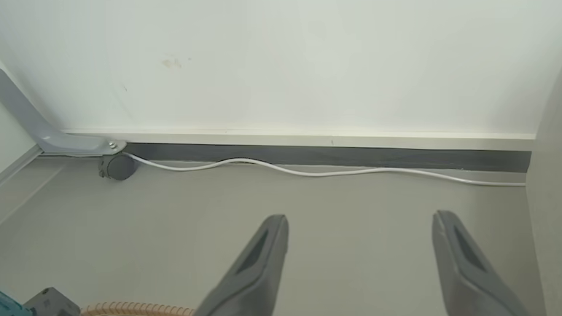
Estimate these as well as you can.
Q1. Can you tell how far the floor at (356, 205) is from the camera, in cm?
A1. 59.0

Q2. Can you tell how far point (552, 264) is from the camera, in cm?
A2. 25.8

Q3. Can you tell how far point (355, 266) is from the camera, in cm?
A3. 49.4

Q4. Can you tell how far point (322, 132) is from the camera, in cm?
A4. 65.8

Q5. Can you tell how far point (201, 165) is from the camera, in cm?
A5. 80.2

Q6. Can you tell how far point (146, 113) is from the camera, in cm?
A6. 79.3

